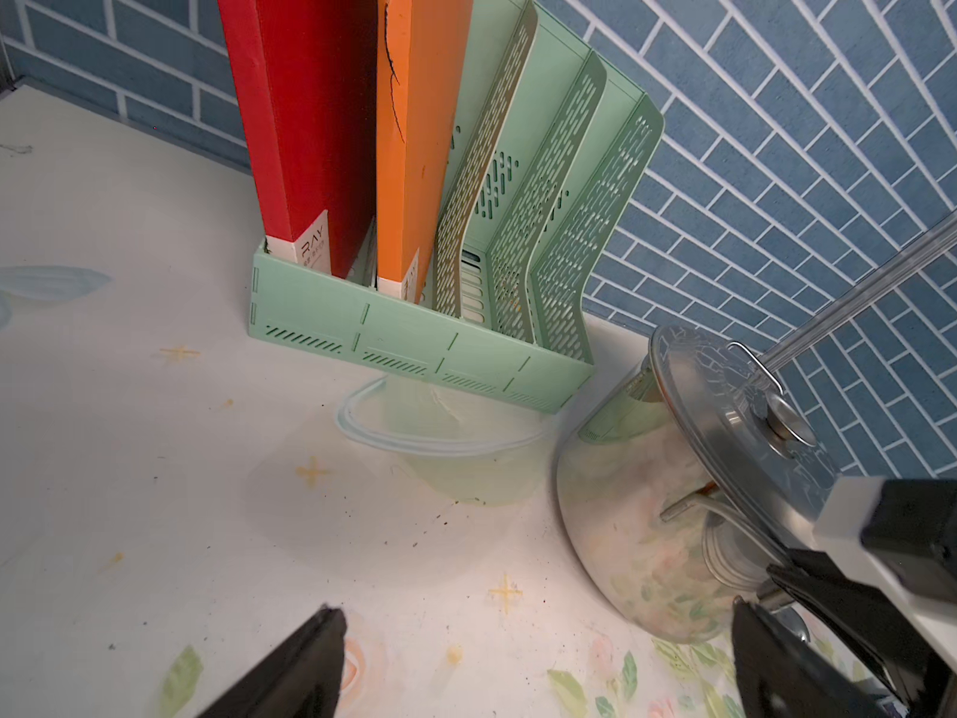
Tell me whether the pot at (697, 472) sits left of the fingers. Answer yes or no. no
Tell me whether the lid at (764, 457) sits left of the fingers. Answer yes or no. no
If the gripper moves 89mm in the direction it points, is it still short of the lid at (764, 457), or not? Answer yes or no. yes
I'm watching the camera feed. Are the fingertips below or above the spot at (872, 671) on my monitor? In the 2D image, the fingertips are above the spot at (872, 671).
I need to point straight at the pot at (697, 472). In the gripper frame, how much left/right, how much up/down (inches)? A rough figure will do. It's 5in right and 4in down in the gripper's frame.
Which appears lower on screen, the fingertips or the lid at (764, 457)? The fingertips are lower in the image.
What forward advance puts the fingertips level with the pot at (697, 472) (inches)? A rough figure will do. 7in or so.
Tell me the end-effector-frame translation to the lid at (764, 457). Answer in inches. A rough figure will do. It's 6in right, 3in down and 7in forward.
